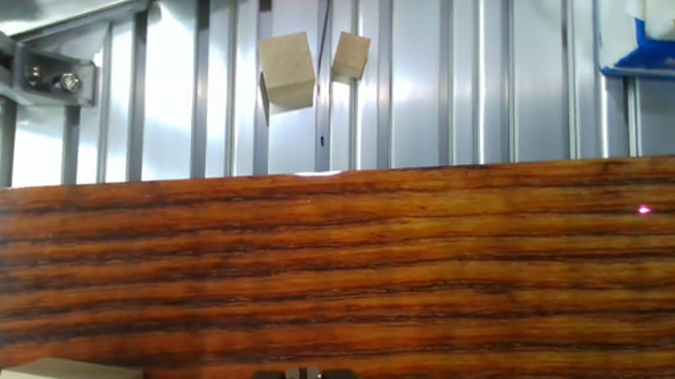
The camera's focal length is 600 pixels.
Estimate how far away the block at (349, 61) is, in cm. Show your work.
Actual span ≈ 3.1 cm
Endpoints: (344, 81), (356, 36)
Apparent span = √((356 - 344)² + (81 - 36)²) = 47 px
Distance = focal length × actual span / apparent span = 600 × 3.1 / 47 = 39.6 cm
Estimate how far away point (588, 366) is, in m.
0.376
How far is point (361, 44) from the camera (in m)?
0.372
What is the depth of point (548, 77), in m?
0.395
